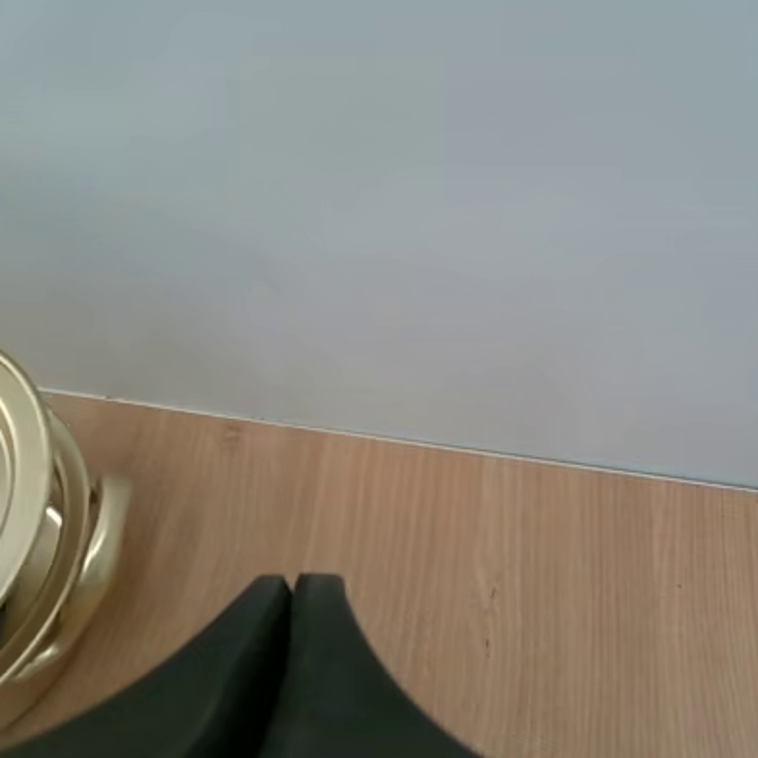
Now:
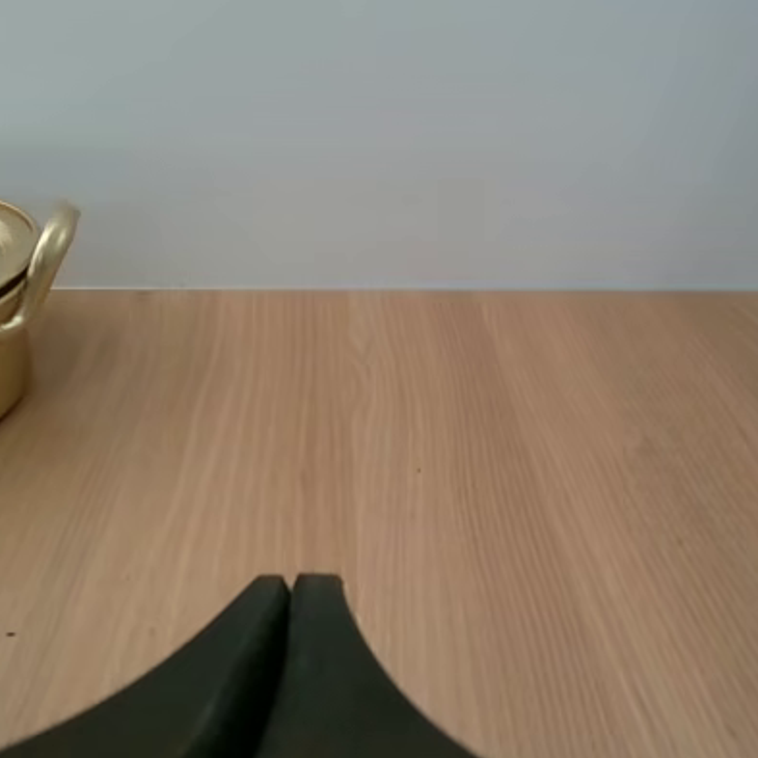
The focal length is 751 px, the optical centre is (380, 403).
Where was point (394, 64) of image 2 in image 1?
[592, 256]
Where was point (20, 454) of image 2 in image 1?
hidden
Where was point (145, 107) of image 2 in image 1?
[228, 262]
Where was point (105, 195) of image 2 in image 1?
[183, 336]
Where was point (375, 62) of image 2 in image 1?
[562, 251]
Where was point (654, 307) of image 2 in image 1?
out of view
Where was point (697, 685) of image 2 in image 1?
out of view
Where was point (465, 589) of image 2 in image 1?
out of view
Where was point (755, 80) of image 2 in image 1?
out of view
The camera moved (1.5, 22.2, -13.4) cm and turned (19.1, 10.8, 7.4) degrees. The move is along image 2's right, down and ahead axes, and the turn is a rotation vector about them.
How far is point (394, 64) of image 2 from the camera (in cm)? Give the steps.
In image 1: (592, 256)
Lens distortion: small
Without the rotation = (592, 256) rotated by (-19.1, -10.8, -7.4) degrees = (439, 494)
Parallax in y = 494 − 64 = 430 px
Pixels from centre = 494 − 403 = 91 px
Depth = (focal length × move down − pixels from centre × move ahead) ÷ parallax = (751 × 22.2 − 91 × (-13.4)) ÷ 430 = (16672.2 − (-1219.4)) ÷ 430 = 17891.6 ÷ 430 = 41.6 cm
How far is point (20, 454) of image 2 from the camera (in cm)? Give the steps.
In image 1: hidden, so can't triangulate
Depth ≈ 34.5 cm
